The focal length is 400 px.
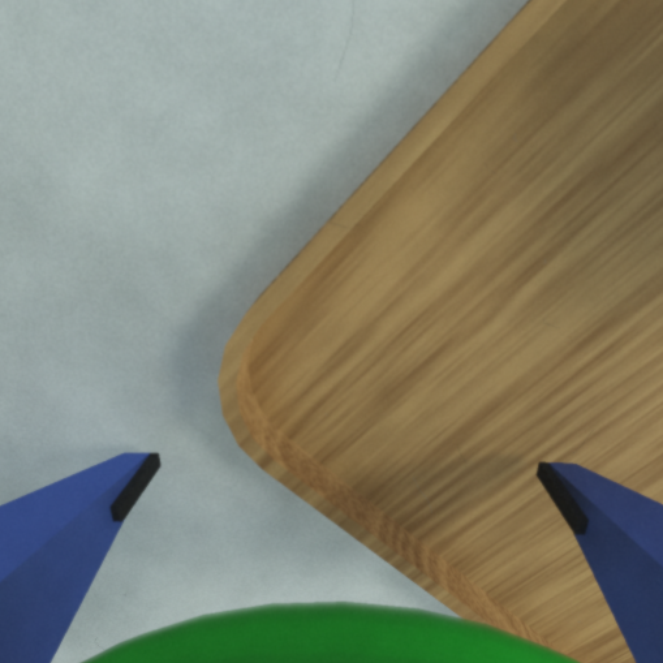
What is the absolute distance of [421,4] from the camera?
0.245 ft

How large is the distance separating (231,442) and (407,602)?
7.9 centimetres

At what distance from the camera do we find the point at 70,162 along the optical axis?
0.282ft

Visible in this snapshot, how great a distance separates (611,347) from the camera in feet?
0.308

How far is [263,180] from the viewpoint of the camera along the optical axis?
8.6 centimetres

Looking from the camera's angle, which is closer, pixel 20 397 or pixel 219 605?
pixel 20 397

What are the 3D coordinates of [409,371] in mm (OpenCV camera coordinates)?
(19, 10, 97)

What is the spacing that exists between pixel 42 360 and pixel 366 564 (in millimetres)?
108

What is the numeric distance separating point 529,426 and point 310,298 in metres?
0.065

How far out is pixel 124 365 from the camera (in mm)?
102

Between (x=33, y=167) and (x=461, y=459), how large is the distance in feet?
0.399

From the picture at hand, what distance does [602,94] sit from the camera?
0.076 m

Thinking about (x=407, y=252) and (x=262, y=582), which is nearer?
(x=407, y=252)

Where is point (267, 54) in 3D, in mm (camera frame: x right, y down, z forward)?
(-12, -54, 78)

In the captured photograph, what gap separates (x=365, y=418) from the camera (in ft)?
0.335

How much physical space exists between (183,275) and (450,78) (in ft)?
0.232

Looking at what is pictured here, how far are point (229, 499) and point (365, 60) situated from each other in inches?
4.49

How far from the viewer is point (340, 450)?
10.5 centimetres

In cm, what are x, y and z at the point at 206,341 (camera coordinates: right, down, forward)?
(-3.1, 0.3, 9.9)

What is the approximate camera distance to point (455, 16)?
7.5cm
